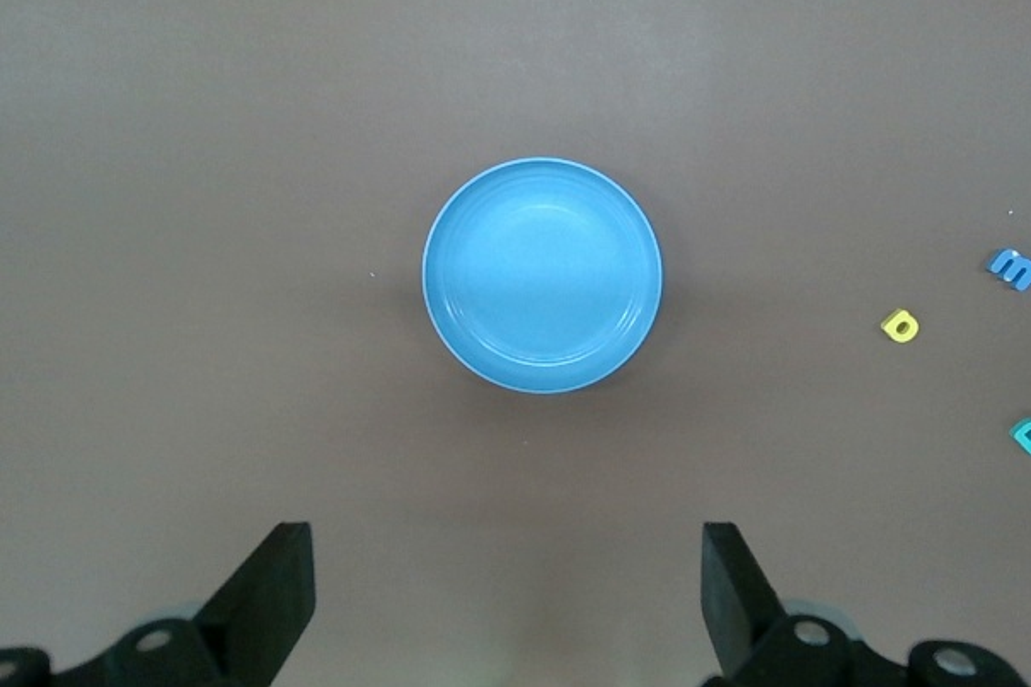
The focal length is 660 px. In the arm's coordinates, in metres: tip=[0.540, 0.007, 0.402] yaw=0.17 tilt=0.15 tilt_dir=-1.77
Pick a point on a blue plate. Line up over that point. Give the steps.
Blue plate: at (542, 266)
Going straight down, the gripper lands at: (565, 250)
Gap right in the image ≈ -0.020 m
Gap up in the image ≈ -0.014 m
Image right, in the arm's axes = (cos(yaw), sin(yaw)) = (cos(0.17), sin(0.17)) = (0.986, 0.169)
Image up, in the arm's axes = (-sin(yaw), cos(yaw)) = (-0.169, 0.986)
Move = gap right × image right + gap up × image up = -0.020 × (0.986, 0.169) + (-0.014) × (-0.169, 0.986) = (-0.017, -0.017) m
Target = tip + move = (0.540, 0.007) + (-0.017, -0.017) = (0.523, -0.010) m
Distance to move = √((-0.017)² + (-0.017)²) = 0.024 m
Already lined up (within 0.02 m)? 0.024 ≥ 0.02, so no
